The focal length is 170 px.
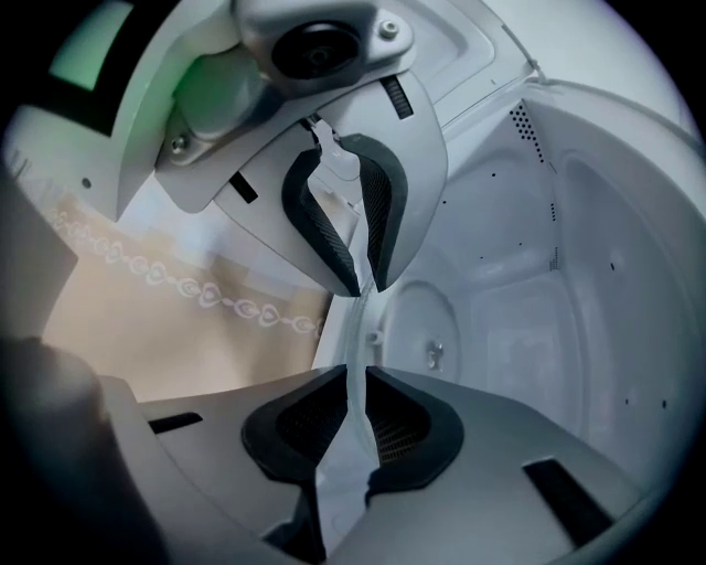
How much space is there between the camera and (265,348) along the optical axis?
12.1 centimetres

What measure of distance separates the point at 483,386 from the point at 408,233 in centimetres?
27.6

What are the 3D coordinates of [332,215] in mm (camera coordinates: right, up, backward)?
(-25, 85, -190)

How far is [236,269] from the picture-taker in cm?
12.3

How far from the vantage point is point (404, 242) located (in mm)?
100

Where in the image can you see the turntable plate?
(356, 319)

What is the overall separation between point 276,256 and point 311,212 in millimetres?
70

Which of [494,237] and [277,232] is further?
[494,237]

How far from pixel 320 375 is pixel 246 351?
0.075m

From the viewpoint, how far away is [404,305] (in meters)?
0.175

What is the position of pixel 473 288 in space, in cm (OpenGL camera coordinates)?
(22.6, -0.4, -27.4)

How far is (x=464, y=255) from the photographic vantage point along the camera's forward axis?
0.233 m

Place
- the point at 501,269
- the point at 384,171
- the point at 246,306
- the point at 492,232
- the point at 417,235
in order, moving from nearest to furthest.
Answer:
the point at 384,171, the point at 417,235, the point at 246,306, the point at 492,232, the point at 501,269

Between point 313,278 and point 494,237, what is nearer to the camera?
point 313,278

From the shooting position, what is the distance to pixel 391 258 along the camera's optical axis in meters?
0.105

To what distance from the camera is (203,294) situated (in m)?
0.103

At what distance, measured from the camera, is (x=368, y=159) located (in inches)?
2.66

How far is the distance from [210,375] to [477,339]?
35.9 centimetres
